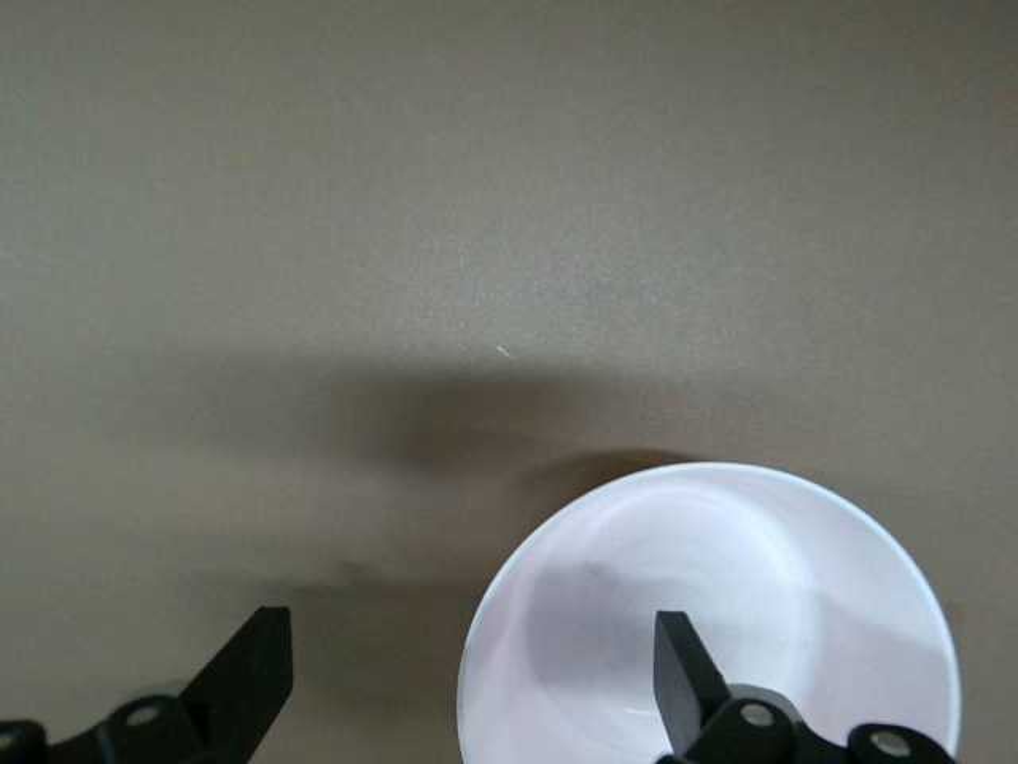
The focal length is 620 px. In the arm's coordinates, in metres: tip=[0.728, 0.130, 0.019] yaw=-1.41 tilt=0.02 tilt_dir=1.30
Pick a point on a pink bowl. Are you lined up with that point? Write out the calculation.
Pink bowl: pixel (796, 591)
Where the gripper would land: (478, 605)
Gap right in the image ≈ 0.096 m
Gap up in the image ≈ -0.003 m
Image right, in the arm's axes = (cos(yaw), sin(yaw)) = (cos(-1.41), sin(-1.41)) = (0.160, -0.987)
Image up, in the arm's axes = (-sin(yaw), cos(yaw)) = (0.987, 0.160)
Move = gap right × image right + gap up × image up = 0.096 × (0.160, -0.987) + (-0.003) × (0.987, 0.160) = (0.012, -0.095) m
Goal = tip + move = (0.728, 0.130) + (0.012, -0.095) = (0.740, 0.035) m
Length of the move = √(0.012² + (-0.095)²) = 0.096 m
Lined up (within 0.02 m)? 0.096 ≥ 0.02, so no
